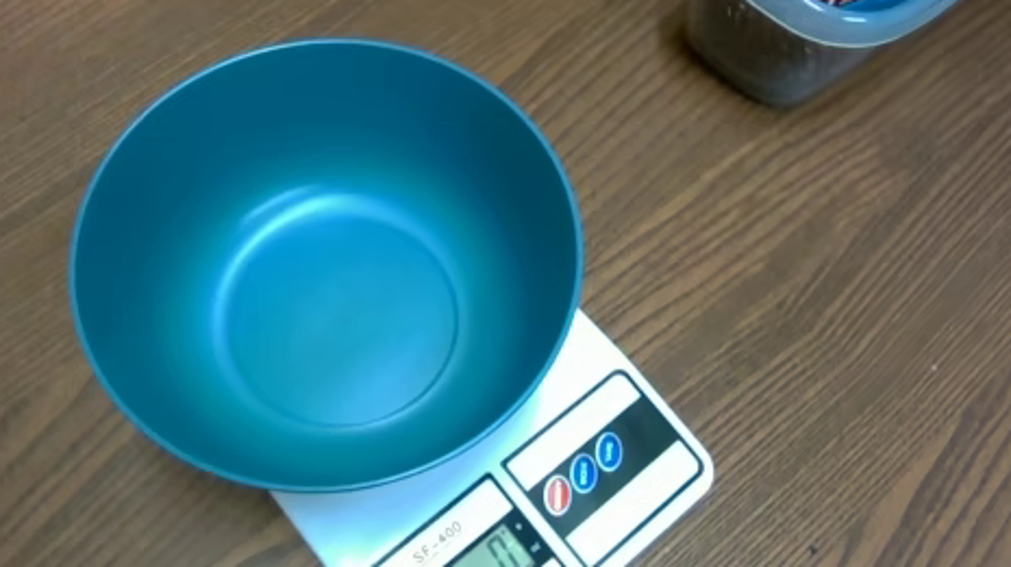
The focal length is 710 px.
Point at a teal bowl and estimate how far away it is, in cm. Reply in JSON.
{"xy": [327, 257], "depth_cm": 30.1}
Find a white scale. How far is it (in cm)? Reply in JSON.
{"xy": [468, 550], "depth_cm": 27.6}
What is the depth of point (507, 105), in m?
0.248
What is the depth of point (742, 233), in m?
0.349
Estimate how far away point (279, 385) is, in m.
0.285
